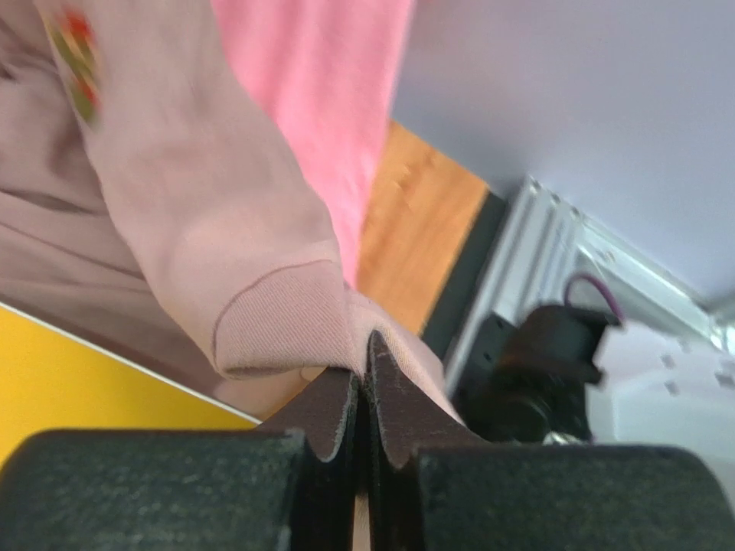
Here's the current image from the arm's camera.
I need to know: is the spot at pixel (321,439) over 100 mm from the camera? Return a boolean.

False

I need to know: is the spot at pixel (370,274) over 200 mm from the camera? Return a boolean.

True

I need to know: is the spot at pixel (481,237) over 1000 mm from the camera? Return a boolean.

False

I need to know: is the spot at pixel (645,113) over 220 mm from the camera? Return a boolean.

True

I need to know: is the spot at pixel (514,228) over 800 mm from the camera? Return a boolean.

False

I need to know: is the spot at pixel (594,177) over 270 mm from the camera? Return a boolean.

True

